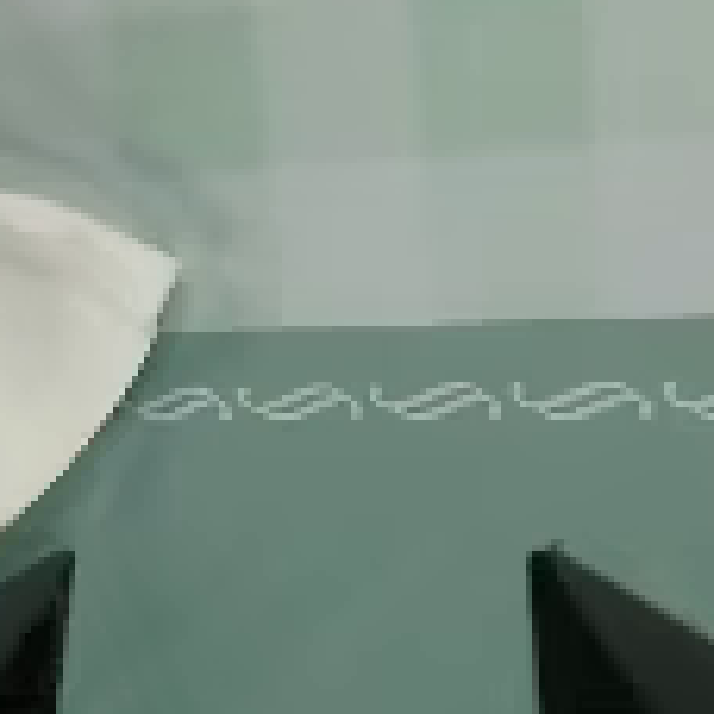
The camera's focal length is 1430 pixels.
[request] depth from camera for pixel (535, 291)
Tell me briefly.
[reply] The scene depth at pixel (535, 291) is 33.4cm.
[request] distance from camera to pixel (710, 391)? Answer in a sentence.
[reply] Seen from the camera, pixel (710, 391) lies at a depth of 32.6cm.
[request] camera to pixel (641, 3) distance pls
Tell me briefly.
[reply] The range from the camera to pixel (641, 3) is 31.3cm.
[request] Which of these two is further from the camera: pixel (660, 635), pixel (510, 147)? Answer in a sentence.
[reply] As for pixel (660, 635) and pixel (510, 147), the farther away is pixel (510, 147).
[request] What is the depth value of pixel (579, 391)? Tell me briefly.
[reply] In this image, the depth of pixel (579, 391) is roughly 33.5cm.
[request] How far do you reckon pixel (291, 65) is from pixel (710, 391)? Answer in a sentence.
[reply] A straight line from pixel (291, 65) to pixel (710, 391) would be 12.3cm long.
